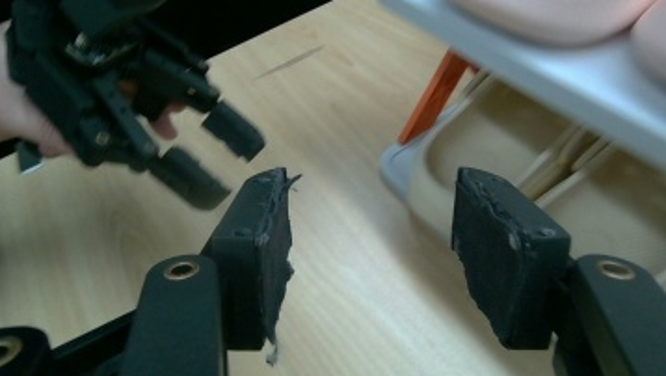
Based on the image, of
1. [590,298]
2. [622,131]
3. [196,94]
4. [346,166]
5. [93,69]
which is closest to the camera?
[590,298]

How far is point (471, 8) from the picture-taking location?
17.4 centimetres

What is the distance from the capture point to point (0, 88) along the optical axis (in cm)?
21.1

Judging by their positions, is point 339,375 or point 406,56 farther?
point 406,56

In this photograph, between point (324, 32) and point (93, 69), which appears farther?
point (324, 32)

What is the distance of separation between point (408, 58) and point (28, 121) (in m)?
0.347

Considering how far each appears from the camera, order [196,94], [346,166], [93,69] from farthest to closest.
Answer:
[346,166] → [196,94] → [93,69]

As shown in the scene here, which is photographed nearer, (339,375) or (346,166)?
(339,375)

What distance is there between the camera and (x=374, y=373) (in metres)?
0.258

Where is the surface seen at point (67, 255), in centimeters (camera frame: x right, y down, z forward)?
(-21.7, 5.6, 33.4)

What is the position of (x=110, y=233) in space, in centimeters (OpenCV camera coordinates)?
(-18.7, 3.8, 34.3)

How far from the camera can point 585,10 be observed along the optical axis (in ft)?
0.493

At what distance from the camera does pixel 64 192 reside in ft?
1.230

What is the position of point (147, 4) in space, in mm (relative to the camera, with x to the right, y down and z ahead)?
(-93, -93, 202)

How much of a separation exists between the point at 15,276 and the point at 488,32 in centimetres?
38.4

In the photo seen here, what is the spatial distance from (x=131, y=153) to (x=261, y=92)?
240mm

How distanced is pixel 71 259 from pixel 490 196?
1.158ft

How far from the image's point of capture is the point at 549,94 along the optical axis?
0.164 metres

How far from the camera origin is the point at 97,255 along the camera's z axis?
1.085 ft

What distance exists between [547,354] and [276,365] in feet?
0.568

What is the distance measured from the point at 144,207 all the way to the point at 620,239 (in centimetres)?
36.1

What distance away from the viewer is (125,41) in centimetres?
22.3

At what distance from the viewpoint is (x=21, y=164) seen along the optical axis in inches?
15.84
